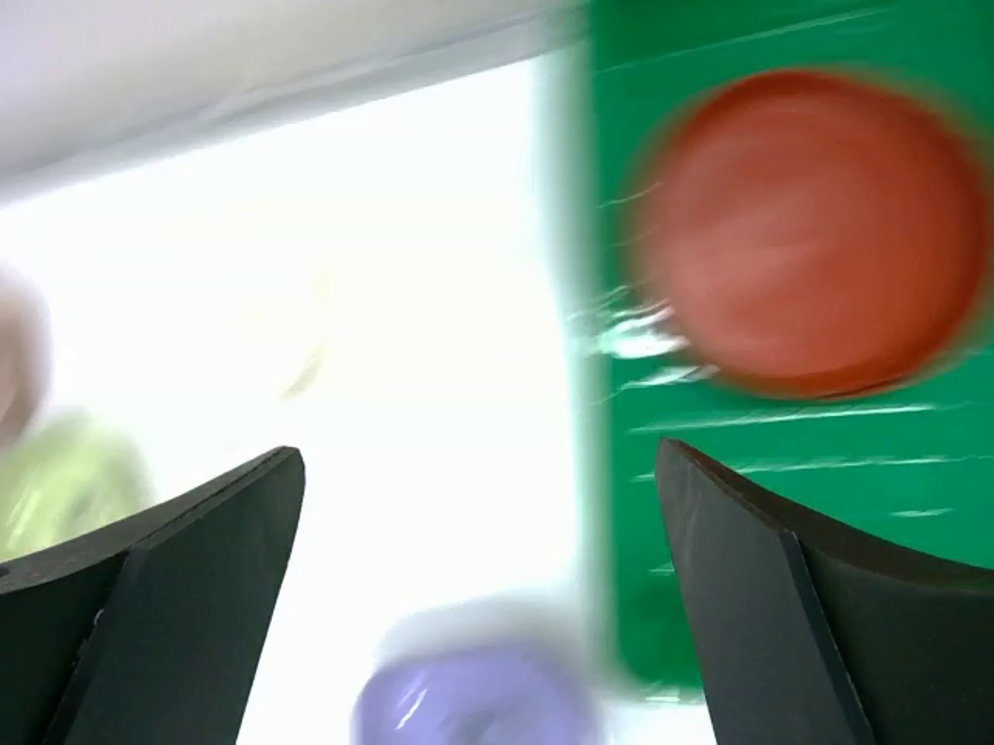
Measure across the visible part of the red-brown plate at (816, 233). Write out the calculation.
Actual span ≈ 18.3 cm
Edges: (803, 398), (824, 71)
Apparent span = sqrt((824 - 803)^2 + (398 - 71)^2) = 328 px
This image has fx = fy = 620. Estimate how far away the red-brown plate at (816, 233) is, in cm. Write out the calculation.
Distance = focal length * actual span / apparent span = 620 * 18.3 / 328 = 34.6 cm
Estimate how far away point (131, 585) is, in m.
0.080
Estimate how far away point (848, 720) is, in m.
0.069
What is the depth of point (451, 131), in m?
0.409
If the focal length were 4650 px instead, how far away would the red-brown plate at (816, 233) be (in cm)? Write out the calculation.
Distance = focal length * actual span / apparent span = 4650 * 18.3 / 328 = 259.4 cm
